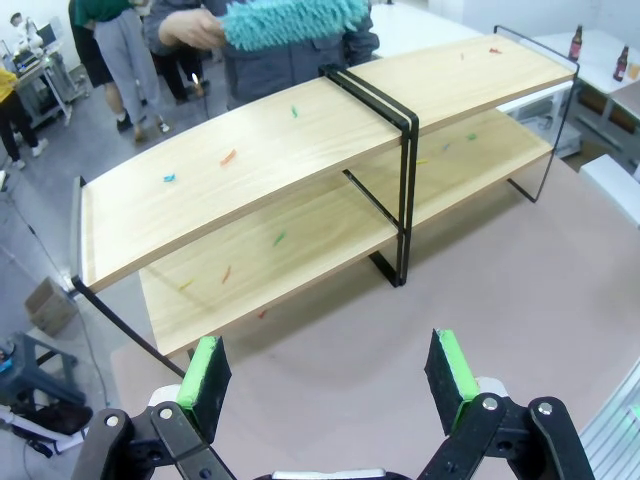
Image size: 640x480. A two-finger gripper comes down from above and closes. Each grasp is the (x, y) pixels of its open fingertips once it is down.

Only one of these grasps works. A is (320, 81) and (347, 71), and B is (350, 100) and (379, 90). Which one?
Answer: B

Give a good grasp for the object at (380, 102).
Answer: [[349, 108], [395, 94]]

